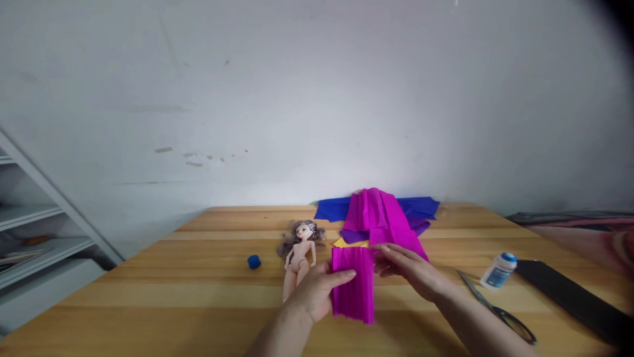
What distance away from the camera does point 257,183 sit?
0.710 metres

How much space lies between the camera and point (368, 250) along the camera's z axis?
0.946ft

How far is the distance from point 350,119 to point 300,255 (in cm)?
63.5

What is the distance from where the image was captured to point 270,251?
0.464 metres

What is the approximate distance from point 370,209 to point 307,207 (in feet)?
0.913

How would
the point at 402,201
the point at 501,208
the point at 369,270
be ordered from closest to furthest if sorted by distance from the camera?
the point at 369,270 → the point at 402,201 → the point at 501,208

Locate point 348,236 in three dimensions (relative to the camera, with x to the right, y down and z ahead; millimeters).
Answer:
(102, 246, 498)

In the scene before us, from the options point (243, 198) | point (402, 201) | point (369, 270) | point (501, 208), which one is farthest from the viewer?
point (501, 208)

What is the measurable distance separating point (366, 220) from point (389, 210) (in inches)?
4.19

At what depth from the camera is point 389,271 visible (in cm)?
30.9

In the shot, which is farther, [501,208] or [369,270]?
[501,208]

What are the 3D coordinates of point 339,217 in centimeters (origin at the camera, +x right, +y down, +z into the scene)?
(8.9, 20.4, 60.9)

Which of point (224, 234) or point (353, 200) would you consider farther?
point (353, 200)

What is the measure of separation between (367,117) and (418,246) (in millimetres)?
623

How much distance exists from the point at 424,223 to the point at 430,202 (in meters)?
0.126

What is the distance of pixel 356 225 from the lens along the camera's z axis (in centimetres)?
53.0

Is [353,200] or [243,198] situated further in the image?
[243,198]

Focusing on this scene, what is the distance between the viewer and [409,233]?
45.6cm

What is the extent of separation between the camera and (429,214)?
0.570m

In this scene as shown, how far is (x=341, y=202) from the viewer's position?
694 millimetres

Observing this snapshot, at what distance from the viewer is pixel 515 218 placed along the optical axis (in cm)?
54.7

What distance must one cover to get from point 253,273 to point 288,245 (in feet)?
0.367

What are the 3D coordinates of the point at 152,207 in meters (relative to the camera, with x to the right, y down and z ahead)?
(-0.824, 0.191, 0.836)
